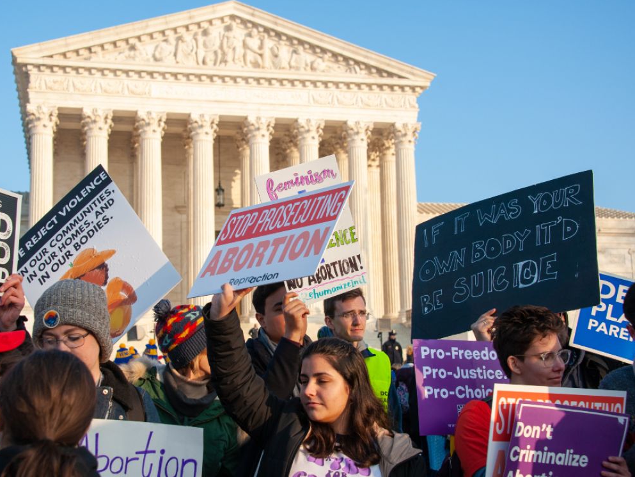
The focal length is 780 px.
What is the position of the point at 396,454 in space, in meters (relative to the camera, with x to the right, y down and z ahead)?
(0.38, 1.03, 3.75)

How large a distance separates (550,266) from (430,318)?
3.84 feet

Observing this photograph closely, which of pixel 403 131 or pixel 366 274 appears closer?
pixel 366 274

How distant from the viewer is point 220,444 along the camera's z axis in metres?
4.46

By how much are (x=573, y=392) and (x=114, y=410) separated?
229 cm

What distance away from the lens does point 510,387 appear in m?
3.78

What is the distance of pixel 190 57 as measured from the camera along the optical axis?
37226 millimetres

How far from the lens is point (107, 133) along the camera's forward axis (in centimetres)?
3524

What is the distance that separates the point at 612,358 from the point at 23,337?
5506mm

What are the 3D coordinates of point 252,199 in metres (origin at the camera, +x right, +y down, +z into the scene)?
(-3.12, -1.86, 37.19)

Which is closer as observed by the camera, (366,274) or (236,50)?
(366,274)

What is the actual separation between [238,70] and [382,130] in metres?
7.84

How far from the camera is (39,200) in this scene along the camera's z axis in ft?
110

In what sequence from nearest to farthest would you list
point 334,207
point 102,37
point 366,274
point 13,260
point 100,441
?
point 100,441, point 334,207, point 13,260, point 366,274, point 102,37

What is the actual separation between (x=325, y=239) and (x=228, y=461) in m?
1.42

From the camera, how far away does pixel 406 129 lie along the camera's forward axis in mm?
38621

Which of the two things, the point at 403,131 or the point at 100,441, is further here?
the point at 403,131

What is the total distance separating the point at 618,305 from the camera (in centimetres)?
739

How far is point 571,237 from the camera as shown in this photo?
5.85 metres

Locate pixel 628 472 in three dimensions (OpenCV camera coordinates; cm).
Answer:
(151, 114, 386)

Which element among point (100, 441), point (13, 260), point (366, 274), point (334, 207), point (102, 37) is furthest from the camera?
point (102, 37)

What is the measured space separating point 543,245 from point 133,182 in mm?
35058

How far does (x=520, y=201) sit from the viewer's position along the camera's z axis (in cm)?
629
